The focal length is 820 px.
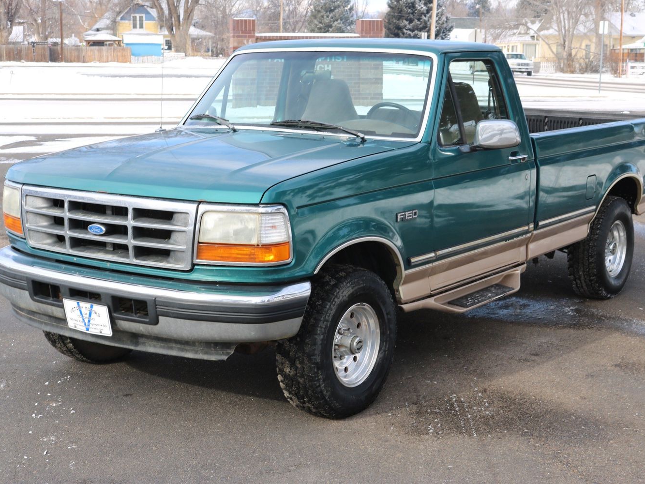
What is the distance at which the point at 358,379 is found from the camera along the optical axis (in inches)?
176

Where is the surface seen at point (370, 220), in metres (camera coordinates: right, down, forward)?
(0.25, -0.11, 4.32)

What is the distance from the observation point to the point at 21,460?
3.96 m

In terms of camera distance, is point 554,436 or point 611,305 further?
point 611,305

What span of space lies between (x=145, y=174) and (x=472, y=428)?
2.13 metres

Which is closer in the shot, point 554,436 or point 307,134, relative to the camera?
point 554,436

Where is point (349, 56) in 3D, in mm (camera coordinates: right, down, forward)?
(174, -1194, 5291)

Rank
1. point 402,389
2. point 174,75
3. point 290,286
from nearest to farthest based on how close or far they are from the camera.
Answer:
point 290,286, point 402,389, point 174,75

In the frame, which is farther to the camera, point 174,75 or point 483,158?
point 174,75

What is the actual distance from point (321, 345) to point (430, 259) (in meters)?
1.03

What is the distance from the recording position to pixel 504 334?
5972mm

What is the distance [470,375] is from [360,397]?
37.4 inches

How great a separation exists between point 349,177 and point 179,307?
3.54 feet

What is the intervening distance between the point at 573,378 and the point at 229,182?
256 cm

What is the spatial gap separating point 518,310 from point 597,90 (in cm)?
3615

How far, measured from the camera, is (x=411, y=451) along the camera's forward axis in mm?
4051

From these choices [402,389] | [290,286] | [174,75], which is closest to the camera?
[290,286]

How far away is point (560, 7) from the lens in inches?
2937

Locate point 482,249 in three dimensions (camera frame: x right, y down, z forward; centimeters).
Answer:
(102, 4, 526)

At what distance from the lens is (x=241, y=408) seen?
457 centimetres

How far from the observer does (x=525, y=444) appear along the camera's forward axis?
4.12m

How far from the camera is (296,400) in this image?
429 cm

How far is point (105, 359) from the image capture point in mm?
5238
